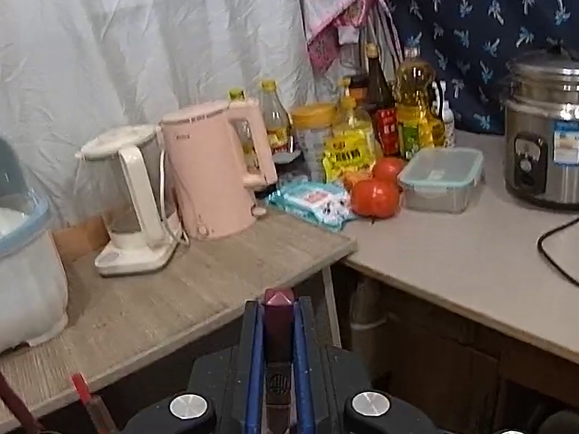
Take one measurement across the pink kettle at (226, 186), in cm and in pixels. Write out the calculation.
Actual size ≈ 24.2 cm
Opposite edges: (207, 103), (237, 232)
Apparent size = √((237 - 207)² + (232 - 103)²) = 132 px
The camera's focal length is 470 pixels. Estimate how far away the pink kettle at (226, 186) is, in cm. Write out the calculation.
Distance from the camera = focal length · actual size / apparent size = 470 · 24.2 / 132 = 86.2 cm
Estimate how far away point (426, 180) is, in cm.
81.8
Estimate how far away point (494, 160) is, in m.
1.006
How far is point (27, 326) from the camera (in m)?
0.581
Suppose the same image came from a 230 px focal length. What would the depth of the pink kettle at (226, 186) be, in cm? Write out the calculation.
Distance from the camera = focal length · actual size / apparent size = 230 · 24.2 / 132 = 42.2 cm
